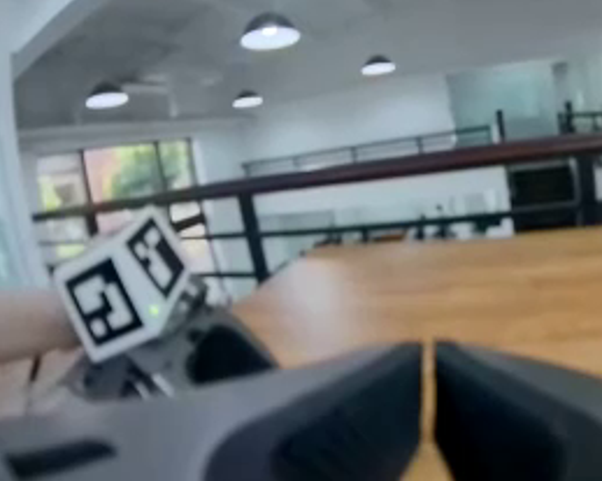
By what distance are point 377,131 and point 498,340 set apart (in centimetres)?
606.0

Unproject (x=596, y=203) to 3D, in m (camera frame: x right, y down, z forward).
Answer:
(0.860, -0.080, 0.788)

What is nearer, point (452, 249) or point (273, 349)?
point (273, 349)

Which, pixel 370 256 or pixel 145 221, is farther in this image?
pixel 370 256

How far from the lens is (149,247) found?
0.882 feet

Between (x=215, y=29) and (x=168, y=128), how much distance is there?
201.3 cm

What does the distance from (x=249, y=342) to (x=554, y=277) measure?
0.536 meters

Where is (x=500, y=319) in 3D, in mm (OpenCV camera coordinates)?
(298, 135, 485)

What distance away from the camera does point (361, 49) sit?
573.5cm

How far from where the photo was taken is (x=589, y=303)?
0.431 metres

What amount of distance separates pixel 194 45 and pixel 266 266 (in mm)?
5943

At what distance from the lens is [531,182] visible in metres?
4.057

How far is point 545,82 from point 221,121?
6171 millimetres

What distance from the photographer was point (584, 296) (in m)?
0.452

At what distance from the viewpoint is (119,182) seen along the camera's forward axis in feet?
22.212

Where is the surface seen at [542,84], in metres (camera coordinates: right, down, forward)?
(4.084, -2.677, 4.654)

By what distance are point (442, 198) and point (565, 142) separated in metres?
5.355

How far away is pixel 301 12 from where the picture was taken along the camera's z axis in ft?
17.218

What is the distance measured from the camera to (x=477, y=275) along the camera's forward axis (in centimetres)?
64.3

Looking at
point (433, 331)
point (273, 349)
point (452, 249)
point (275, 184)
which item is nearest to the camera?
point (433, 331)

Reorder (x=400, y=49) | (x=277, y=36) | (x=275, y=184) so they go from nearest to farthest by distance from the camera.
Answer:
(x=275, y=184) → (x=277, y=36) → (x=400, y=49)

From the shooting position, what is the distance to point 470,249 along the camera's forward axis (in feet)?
2.517

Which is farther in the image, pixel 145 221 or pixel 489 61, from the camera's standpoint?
pixel 489 61
